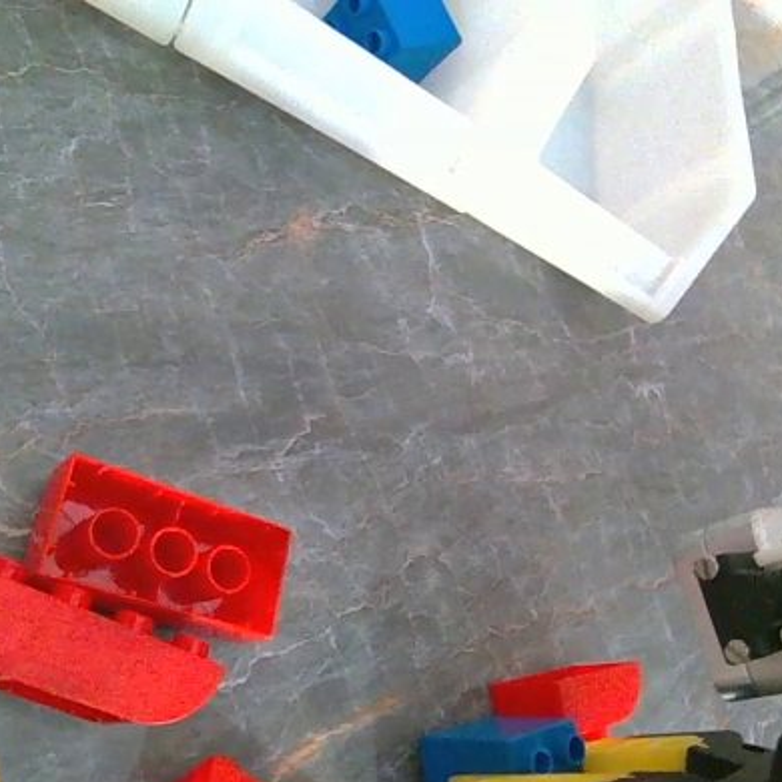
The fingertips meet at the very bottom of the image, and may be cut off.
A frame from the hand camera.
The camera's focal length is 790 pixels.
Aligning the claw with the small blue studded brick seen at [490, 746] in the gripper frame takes 1.3in right and 4.0in down.
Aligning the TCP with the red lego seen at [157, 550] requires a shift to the left.
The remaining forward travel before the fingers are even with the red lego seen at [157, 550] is 4.3in.
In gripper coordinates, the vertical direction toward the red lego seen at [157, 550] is down.
